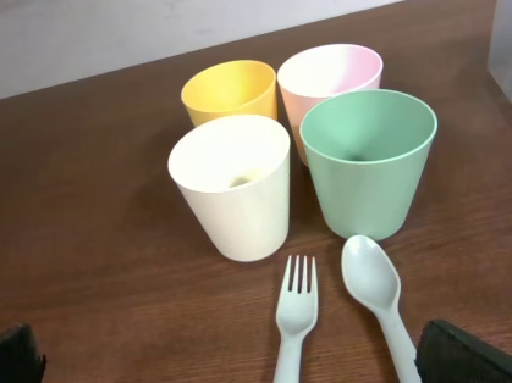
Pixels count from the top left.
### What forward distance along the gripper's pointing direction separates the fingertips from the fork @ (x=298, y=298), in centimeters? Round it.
13

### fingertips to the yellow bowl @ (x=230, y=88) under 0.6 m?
Yep.

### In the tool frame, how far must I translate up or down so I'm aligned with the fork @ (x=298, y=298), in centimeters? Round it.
down 9

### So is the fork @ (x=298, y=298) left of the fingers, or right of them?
right

